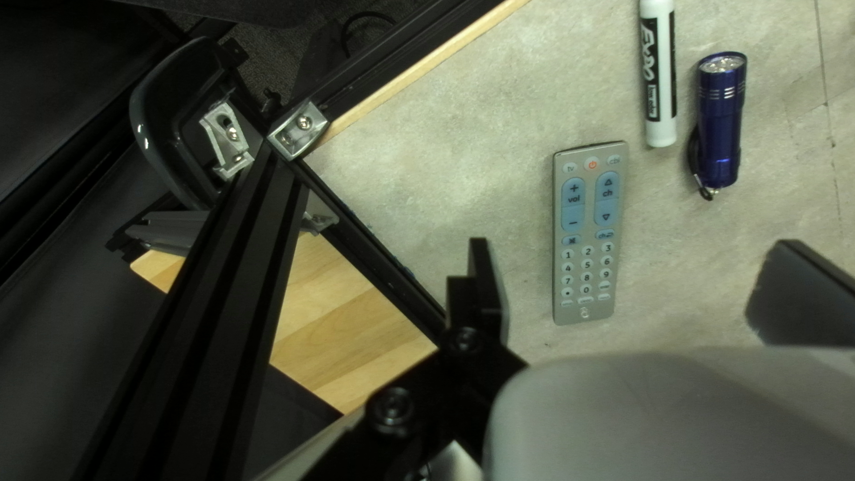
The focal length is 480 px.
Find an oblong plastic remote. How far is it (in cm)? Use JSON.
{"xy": [588, 233], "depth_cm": 33.5}
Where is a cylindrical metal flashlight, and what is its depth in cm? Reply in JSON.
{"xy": [719, 133], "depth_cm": 30.0}
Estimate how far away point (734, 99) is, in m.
0.284
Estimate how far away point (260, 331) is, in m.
0.194
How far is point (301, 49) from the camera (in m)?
1.107
